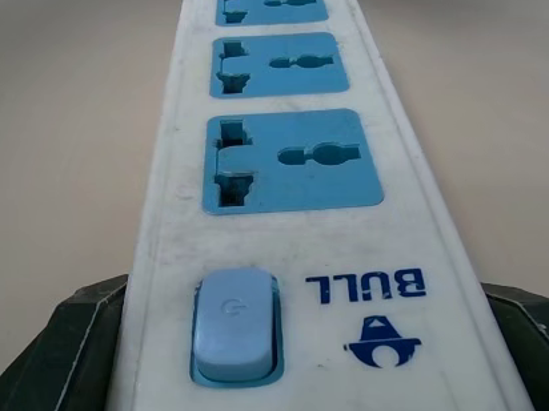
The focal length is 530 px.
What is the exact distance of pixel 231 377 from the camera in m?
0.064

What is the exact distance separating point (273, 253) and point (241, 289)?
1.0cm

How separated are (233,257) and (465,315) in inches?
1.33

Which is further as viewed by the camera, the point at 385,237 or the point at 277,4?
the point at 277,4

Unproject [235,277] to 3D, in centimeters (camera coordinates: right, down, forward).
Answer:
(-0.5, 1.0, 7.3)

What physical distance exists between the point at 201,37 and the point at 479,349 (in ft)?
0.356

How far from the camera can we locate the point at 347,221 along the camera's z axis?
0.279 feet

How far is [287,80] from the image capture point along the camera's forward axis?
0.123 meters

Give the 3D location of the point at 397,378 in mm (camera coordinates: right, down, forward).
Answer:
(15, 22, 64)

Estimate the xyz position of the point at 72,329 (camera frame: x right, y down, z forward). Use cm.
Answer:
(-2.6, 1.6, 6.7)

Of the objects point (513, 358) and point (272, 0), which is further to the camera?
point (272, 0)

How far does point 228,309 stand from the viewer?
0.069 metres

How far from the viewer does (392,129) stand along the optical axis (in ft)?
0.352

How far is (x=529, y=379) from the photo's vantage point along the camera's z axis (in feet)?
0.222

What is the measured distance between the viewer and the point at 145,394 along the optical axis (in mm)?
63

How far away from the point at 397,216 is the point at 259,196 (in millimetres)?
23

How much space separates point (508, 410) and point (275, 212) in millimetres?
44

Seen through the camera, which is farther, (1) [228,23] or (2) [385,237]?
(1) [228,23]

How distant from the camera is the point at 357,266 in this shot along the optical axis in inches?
3.04

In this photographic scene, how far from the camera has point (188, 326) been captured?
0.070 m

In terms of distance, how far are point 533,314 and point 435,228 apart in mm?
19
